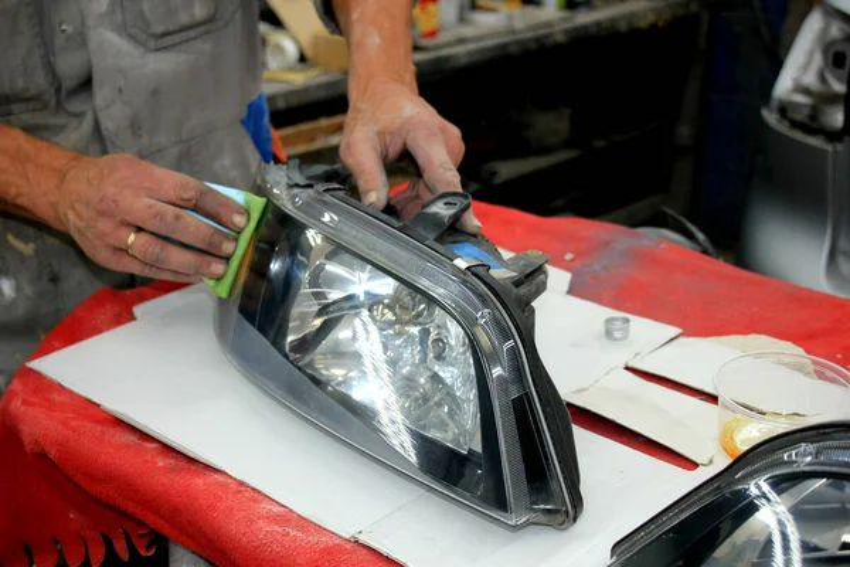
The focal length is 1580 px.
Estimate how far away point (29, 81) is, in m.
1.76
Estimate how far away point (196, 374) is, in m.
1.64
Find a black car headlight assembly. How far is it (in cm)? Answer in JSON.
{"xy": [405, 345], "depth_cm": 148.6}
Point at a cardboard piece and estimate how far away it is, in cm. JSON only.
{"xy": [655, 414], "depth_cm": 153.0}
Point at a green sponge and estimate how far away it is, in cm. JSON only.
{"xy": [241, 240], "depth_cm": 163.1}
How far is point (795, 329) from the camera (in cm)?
169.3
